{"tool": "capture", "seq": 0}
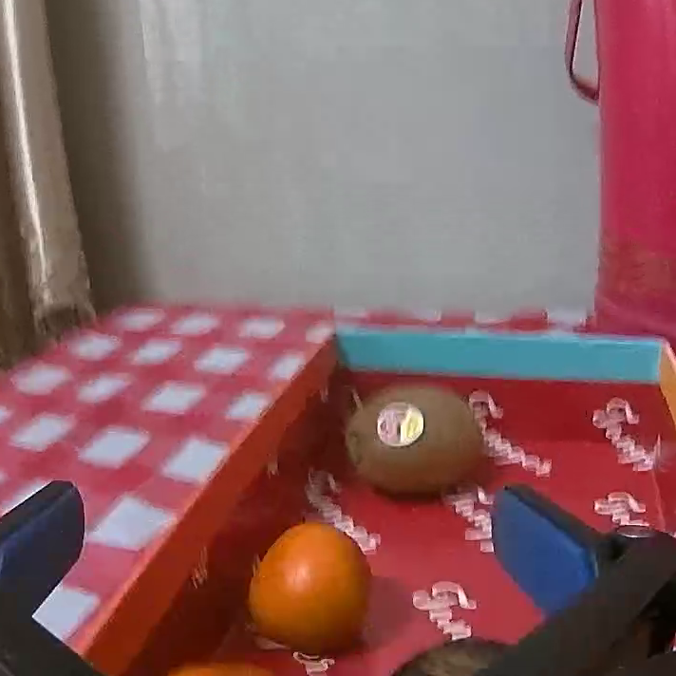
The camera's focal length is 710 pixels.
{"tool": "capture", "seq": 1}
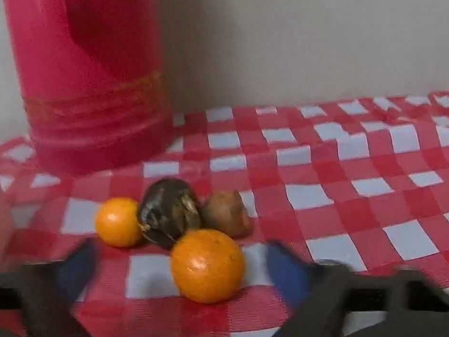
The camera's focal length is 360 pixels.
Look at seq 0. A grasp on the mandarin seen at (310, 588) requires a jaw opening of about 4 cm.
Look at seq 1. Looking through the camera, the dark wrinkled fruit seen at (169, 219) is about 21 cm away.
